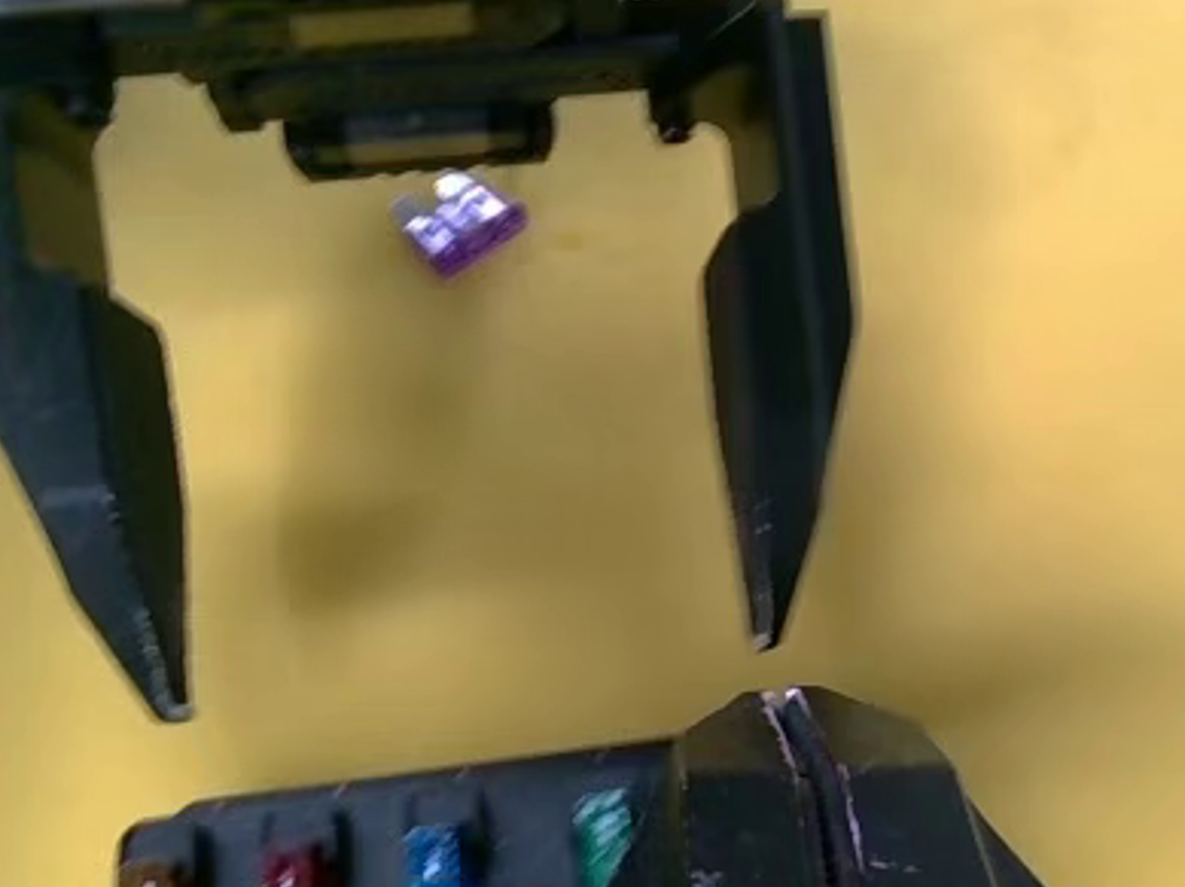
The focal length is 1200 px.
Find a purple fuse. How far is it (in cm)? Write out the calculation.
Location: (452, 224)
Edges: (413, 248), (499, 191)
Span in the image = √((499 − 413)² + (248 − 191)²) = 103 px
Real span ≈ 1.7 cm
Distance from the camera = focal length × real span ÷ span in the image = 1200 × 1.7 ÷ 103 = 19.8 cm
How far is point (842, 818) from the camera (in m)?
0.074
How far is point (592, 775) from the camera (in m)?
0.131
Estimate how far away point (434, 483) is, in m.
0.175
